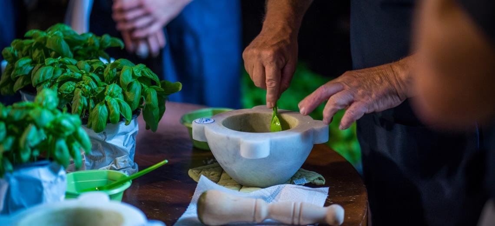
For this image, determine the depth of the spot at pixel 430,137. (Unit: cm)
138.0 centimetres
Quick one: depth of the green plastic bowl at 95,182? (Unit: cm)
107.9 centimetres
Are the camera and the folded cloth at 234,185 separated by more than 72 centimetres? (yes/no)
yes
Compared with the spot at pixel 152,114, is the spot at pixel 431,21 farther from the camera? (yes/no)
no
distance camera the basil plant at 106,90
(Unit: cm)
111.8 centimetres
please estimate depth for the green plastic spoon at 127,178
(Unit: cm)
103.6 centimetres
